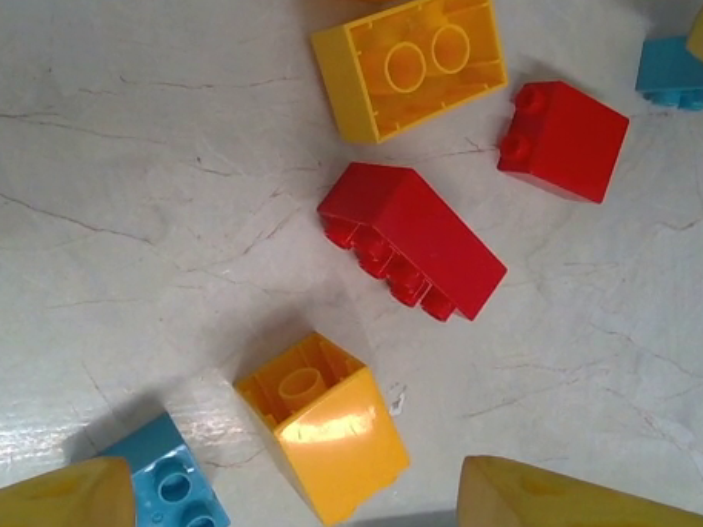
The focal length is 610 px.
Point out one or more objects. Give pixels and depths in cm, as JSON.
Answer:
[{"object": "yellow lego", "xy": [322, 429], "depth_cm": 16.2}]

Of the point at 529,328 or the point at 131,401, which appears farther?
the point at 529,328

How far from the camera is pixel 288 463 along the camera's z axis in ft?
0.53

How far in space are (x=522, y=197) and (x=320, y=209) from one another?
83 mm

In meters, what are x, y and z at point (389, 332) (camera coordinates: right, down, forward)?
(0.013, 0.023, 0.207)

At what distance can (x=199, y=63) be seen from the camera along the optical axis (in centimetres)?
15.7

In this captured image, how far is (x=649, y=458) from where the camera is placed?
0.30 meters

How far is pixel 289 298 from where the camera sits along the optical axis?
185 mm

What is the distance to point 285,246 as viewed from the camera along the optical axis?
0.593 ft

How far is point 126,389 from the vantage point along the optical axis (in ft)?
0.54

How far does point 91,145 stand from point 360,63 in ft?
0.24

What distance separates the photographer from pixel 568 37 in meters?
0.22

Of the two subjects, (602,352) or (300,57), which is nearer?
(300,57)

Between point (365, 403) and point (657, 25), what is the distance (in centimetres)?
18.7

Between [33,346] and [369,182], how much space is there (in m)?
0.10

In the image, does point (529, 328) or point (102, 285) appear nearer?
point (102, 285)

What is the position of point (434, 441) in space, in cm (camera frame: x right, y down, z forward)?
(3.0, 6.6, 22.8)

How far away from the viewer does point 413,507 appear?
23.0 cm
